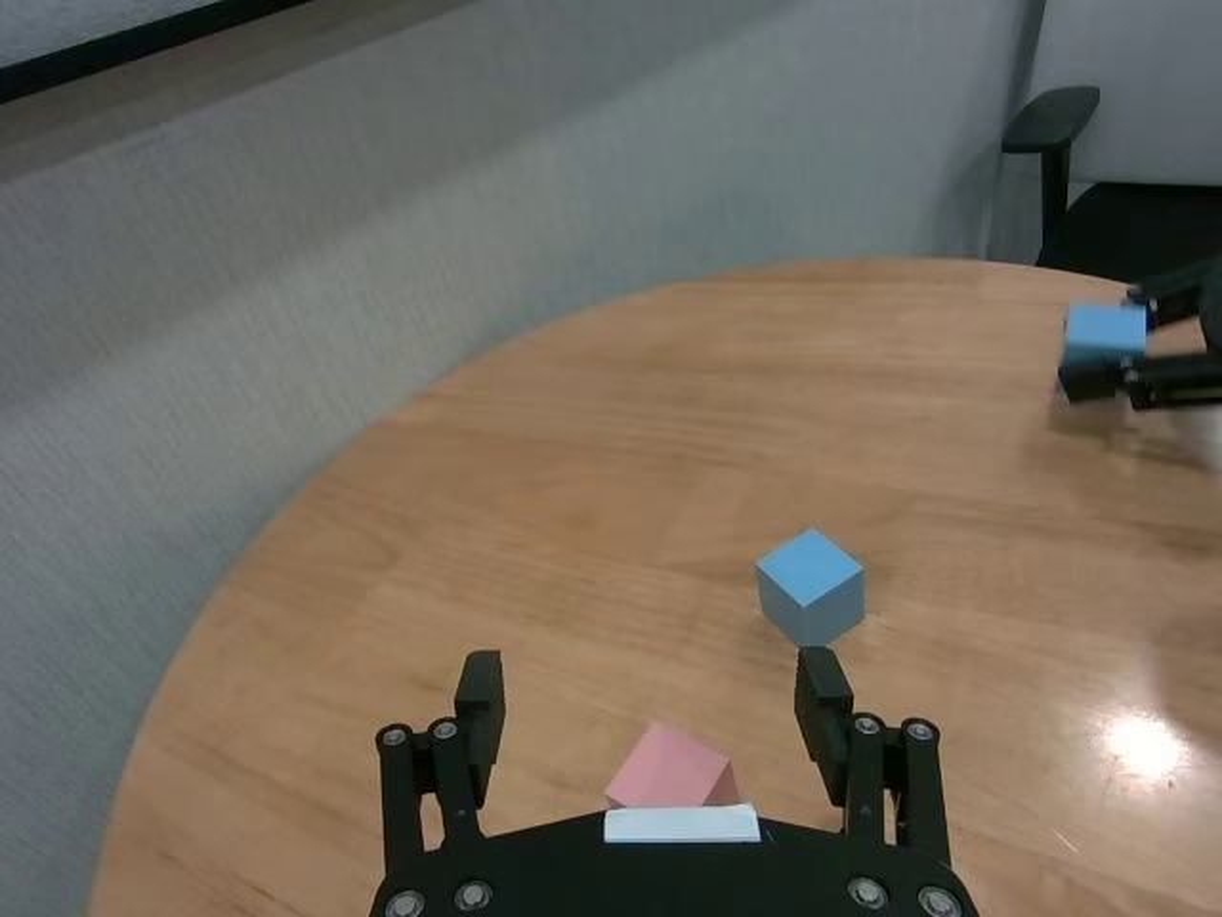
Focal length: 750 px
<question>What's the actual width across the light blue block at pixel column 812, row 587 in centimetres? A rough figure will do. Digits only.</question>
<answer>4</answer>
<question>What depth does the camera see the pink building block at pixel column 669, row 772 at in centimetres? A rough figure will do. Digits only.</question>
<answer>24</answer>
